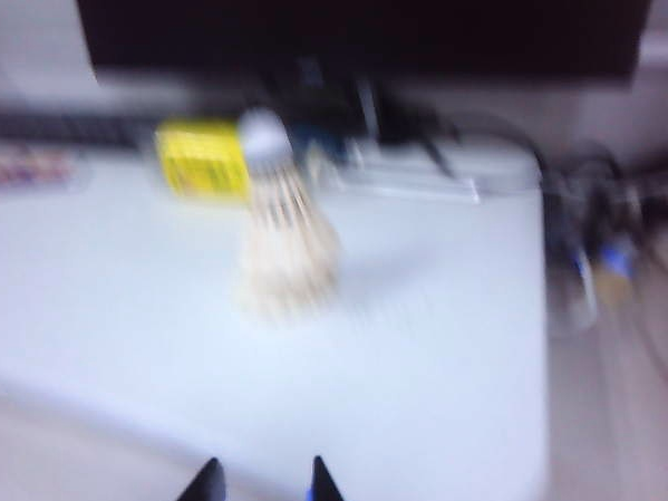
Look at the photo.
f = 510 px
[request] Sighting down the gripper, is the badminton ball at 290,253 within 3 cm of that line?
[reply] nope
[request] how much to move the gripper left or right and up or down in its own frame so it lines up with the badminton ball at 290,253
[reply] 10 mm to the left and 58 mm down
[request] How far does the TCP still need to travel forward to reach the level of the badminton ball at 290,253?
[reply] 178 mm
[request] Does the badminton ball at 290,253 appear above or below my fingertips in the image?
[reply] above
